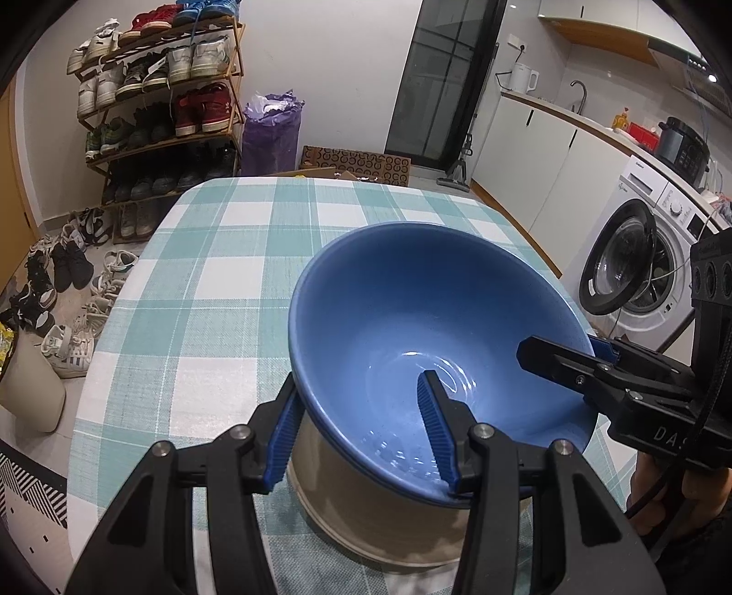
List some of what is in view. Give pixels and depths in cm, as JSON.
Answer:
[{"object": "smooth cream cylindrical vessel", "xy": [366, 517], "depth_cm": 14.3}, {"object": "woven teal-and-white checked tablecloth", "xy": [206, 284], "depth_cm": 28.3}]

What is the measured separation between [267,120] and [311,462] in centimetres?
87.2

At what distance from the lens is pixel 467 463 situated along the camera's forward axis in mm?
67

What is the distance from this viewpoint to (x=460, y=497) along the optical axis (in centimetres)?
6.8

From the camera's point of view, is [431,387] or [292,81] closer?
[431,387]

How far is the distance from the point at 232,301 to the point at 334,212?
240 mm

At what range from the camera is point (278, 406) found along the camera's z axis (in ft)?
0.298

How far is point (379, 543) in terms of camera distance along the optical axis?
130mm

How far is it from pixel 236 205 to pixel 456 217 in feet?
1.354

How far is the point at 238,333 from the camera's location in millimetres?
250

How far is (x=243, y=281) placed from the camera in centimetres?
29.7

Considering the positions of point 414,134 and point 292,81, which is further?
point 414,134

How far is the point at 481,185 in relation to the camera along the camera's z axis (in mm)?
1874

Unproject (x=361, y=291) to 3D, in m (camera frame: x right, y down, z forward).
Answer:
(-0.002, -0.008, 0.176)

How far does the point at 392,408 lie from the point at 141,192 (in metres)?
1.160

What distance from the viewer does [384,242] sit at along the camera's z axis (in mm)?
178

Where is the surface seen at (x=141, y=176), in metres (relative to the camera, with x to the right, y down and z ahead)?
(-0.901, -0.514, 0.781)

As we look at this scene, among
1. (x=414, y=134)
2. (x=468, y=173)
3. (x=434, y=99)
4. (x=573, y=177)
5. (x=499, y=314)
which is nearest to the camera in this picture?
(x=499, y=314)
